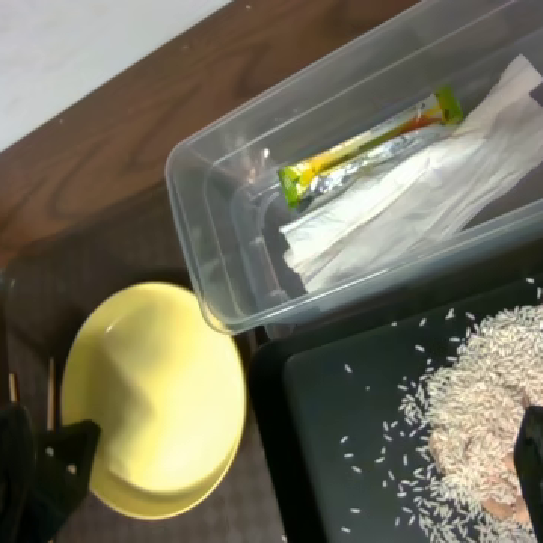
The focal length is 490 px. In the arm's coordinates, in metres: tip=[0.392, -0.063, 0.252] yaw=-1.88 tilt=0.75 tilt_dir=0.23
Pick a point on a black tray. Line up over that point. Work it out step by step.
Black tray: pixel (319, 406)
Going straight down, the gripper lands at: (438, 394)
Offset right in the picture ~ -0.084 m
Offset up in the picture ~ -0.011 m
Picture right, in the arm's axes = (cos(yaw), sin(yaw)) = (cos(-1.88), sin(-1.88)) = (-0.304, -0.953)
Picture up, in the arm's axes = (-sin(yaw), cos(yaw)) = (0.953, -0.304)
Move = offset right * picture right + offset up * picture up = -0.084 * (-0.304, -0.953) + (-0.011) * (0.953, -0.304) = (0.015, 0.083) m
New position = tip + move = (0.392, -0.063) + (0.015, 0.083) = (0.407, 0.020) m
Distance to move = sqrt(0.015**2 + 0.083**2) = 0.084 m
Lined up to begin with (within 0.02 m)? 0.084 >= 0.02, so no
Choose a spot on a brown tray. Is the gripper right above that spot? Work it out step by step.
Brown tray: pixel (119, 251)
Going straight down, the gripper lands at: (438, 394)
Offset right in the picture ~ -0.276 m
Offset up in the picture ~ 0.123 m
Picture right, in the arm's axes = (cos(yaw), sin(yaw)) = (cos(-1.88), sin(-1.88)) = (-0.304, -0.953)
Picture up, in the arm's axes = (-sin(yaw), cos(yaw)) = (0.953, -0.304)
Move = offset right * picture right + offset up * picture up = -0.276 * (-0.304, -0.953) + 0.123 * (0.953, -0.304) = (0.201, 0.226) m
New position = tip + move = (0.392, -0.063) + (0.201, 0.226) = (0.593, 0.163) m
Distance to move = sqrt(0.201**2 + 0.226**2) = 0.302 m
Lined up (within 0.02 m)? 0.302 >= 0.02, so no
